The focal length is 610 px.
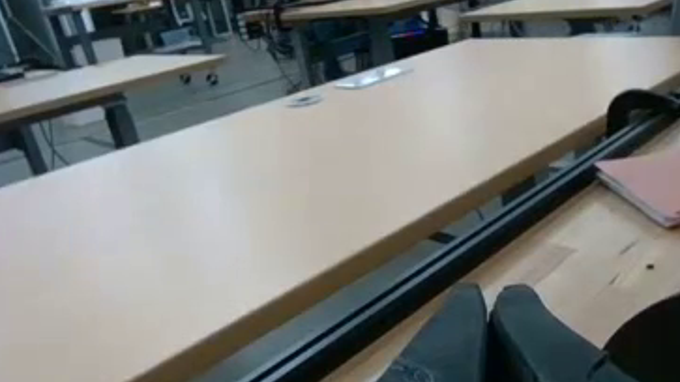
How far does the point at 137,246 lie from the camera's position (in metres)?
0.70

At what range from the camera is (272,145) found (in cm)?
99.9

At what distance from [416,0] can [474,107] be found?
1.98 metres

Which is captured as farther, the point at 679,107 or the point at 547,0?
the point at 547,0

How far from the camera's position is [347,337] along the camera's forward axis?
1.301 feet

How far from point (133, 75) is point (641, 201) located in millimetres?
2053

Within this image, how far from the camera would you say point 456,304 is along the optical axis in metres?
0.09

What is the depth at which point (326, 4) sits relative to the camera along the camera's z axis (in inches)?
131.20

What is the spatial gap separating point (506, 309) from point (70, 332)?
0.53 m

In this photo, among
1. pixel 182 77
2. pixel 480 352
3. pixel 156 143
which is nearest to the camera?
pixel 480 352

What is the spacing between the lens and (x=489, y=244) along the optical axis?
47.9cm

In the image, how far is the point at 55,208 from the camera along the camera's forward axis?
889 millimetres

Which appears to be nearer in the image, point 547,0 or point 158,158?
point 158,158

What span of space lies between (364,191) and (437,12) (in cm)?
304.0

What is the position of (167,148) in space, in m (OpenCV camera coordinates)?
(-0.292, -0.072, 1.110)

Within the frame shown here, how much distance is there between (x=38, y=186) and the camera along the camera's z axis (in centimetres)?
102.5

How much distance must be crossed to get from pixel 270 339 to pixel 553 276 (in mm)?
252

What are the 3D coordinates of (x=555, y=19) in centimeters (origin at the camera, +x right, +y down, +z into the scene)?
(78.4, -62.6, 213.5)

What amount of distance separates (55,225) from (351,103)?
0.57 m

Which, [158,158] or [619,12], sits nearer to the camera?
[158,158]

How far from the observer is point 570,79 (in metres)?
1.06

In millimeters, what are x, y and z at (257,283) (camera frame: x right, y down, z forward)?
(-72, 84, 563)

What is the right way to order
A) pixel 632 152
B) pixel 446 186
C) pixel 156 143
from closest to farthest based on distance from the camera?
1. pixel 632 152
2. pixel 446 186
3. pixel 156 143
